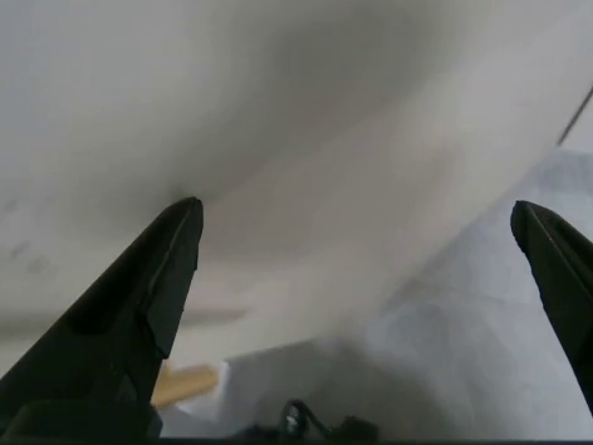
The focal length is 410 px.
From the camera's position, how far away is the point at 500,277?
66.5cm

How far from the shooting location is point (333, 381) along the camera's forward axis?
734 millimetres

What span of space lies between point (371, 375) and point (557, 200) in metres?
0.436

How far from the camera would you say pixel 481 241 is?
0.688m

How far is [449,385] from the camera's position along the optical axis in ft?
2.157

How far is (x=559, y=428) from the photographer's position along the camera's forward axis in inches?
22.95

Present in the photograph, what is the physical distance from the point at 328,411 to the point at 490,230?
0.427m

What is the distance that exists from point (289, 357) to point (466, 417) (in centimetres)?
32.4

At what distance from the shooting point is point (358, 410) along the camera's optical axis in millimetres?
699

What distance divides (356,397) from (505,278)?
33.0 cm

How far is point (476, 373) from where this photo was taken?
64.4cm

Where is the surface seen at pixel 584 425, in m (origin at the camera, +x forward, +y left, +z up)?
(0.567, -0.424, -0.300)

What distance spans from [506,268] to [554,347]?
14.0 cm

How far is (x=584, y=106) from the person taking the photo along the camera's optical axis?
14.28 inches

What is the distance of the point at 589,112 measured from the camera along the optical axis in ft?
1.203

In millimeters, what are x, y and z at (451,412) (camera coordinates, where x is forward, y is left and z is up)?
(647, -252, -311)

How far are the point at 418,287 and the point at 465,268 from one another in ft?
0.286

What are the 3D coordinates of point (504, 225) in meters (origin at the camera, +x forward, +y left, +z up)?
(0.684, -0.360, -0.005)
